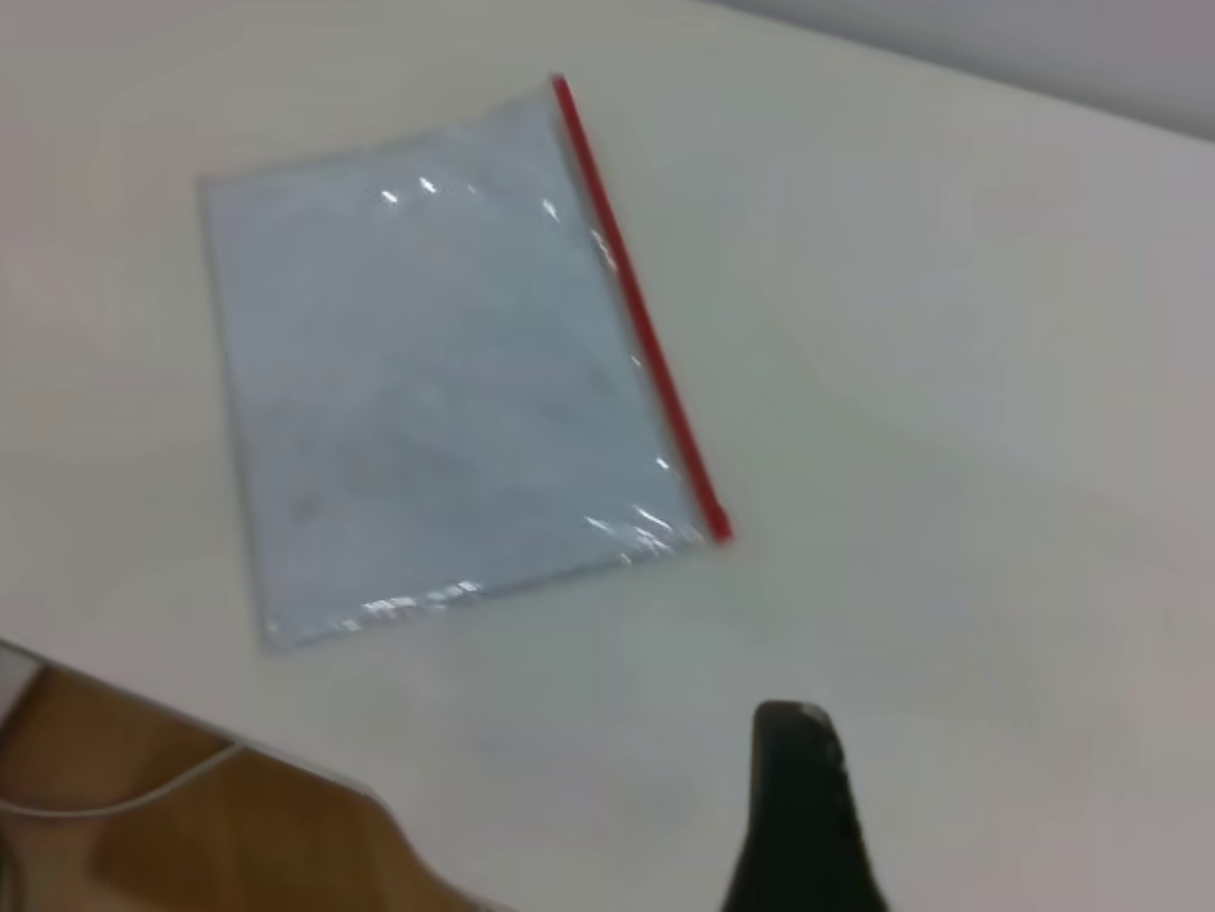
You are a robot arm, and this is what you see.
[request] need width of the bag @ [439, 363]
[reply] approx. 0.240 meters
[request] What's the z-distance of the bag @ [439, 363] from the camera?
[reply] approx. 0.649 meters
